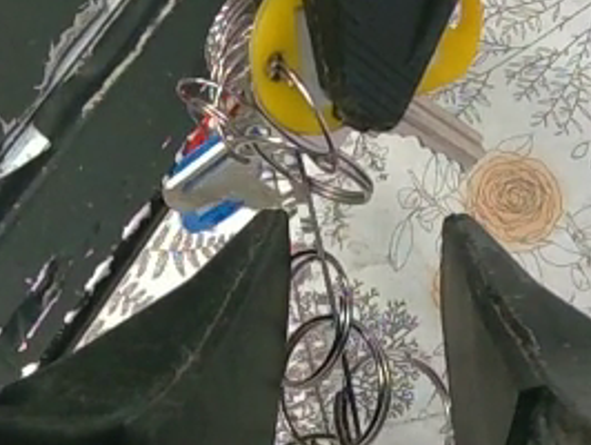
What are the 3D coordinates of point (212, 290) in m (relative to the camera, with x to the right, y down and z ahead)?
(-0.010, 0.008, 0.108)

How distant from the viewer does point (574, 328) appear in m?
0.09

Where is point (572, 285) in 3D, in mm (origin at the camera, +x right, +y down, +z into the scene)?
(107, 24, 334)

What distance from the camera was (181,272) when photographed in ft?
1.11

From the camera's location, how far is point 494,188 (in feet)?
1.13

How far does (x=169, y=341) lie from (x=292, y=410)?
239 mm

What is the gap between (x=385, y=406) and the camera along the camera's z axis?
31.6cm

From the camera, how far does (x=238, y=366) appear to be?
0.10m

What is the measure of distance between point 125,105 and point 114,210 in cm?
4.4

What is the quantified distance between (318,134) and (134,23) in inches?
10.48

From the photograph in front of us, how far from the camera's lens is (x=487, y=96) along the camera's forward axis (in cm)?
35.4

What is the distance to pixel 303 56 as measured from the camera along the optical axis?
0.375ft

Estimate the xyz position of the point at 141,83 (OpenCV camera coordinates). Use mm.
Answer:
(-63, -57, 360)

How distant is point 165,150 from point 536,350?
27.8cm

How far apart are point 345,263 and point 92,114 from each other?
0.12 meters

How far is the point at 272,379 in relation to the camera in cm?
12.2

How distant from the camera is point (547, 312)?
9.8 cm

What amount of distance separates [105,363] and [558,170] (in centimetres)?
28.9
